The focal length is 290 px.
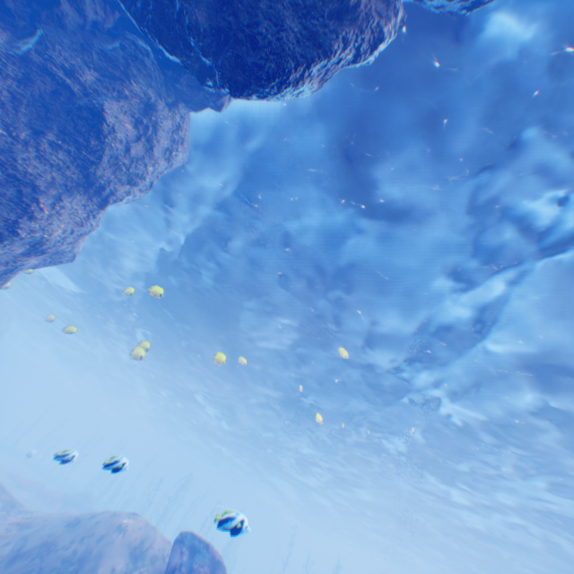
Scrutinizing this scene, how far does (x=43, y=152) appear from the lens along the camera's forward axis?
6750 millimetres

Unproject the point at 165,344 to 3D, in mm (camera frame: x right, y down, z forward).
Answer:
(-10249, 4878, 24203)

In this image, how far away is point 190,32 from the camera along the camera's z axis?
4.80m

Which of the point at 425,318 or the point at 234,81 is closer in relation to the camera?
the point at 234,81

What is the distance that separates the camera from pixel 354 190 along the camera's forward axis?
29.1 ft

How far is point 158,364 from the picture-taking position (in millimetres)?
28609

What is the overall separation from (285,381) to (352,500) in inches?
910

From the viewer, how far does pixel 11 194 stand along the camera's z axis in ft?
21.4

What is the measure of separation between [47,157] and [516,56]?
411 inches

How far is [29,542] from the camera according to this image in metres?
8.65

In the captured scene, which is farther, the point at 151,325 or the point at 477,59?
the point at 151,325

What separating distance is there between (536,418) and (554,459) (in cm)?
343

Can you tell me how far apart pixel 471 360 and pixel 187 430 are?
145 ft

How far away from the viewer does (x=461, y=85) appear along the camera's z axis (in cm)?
633

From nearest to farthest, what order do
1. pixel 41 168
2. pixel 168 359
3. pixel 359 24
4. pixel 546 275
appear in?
pixel 359 24, pixel 41 168, pixel 546 275, pixel 168 359

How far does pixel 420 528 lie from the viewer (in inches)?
1138

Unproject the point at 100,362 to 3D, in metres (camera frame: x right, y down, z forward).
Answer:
(-25.17, 10.20, 38.62)

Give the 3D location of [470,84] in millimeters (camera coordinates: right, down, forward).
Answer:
(4004, -4415, 6266)

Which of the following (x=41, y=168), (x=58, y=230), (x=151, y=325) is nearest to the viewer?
(x=41, y=168)

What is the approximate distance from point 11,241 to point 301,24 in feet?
25.0

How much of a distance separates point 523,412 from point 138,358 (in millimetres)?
16141

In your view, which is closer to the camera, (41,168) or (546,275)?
(41,168)

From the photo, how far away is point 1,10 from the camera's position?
588 centimetres
